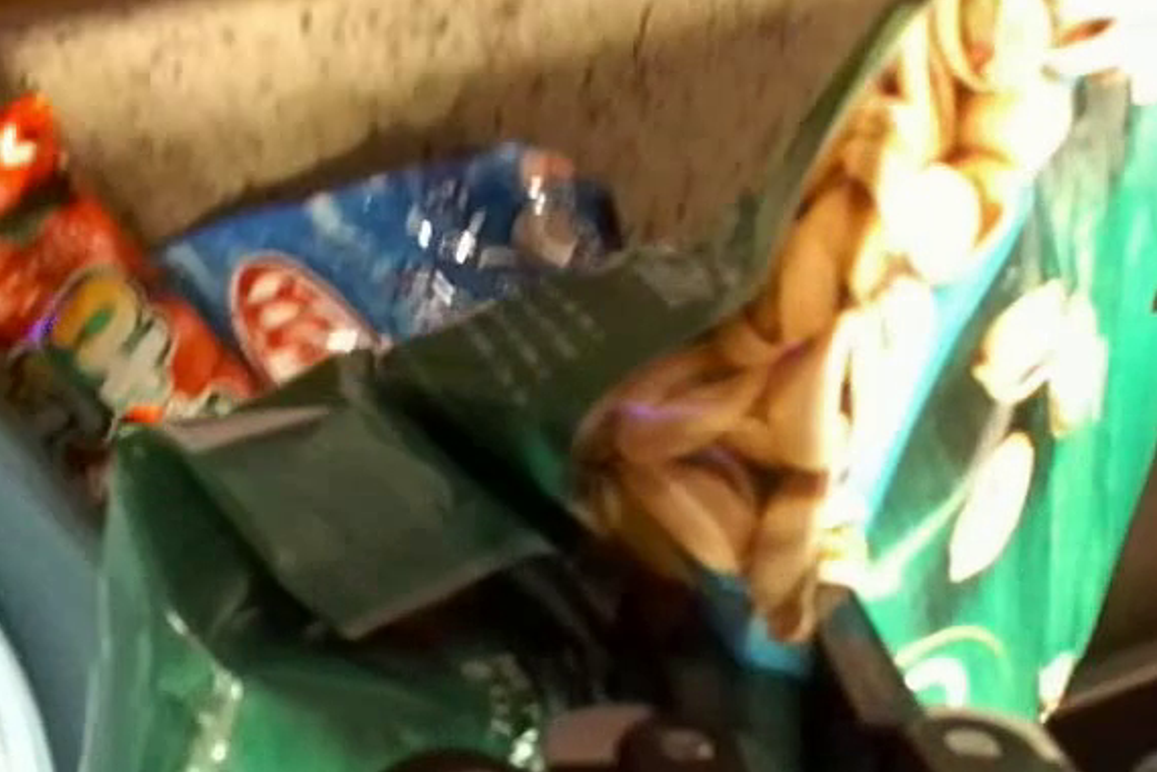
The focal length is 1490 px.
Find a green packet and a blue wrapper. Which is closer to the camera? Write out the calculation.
Green packet: at (831, 399), depth ≈ 14.5 cm
Blue wrapper: at (335, 273), depth ≈ 35.3 cm
Comparison: 14.5 < 35.3
Closer to the camera: green packet
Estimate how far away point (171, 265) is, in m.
0.34
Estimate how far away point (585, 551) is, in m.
0.16
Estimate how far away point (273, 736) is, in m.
0.16
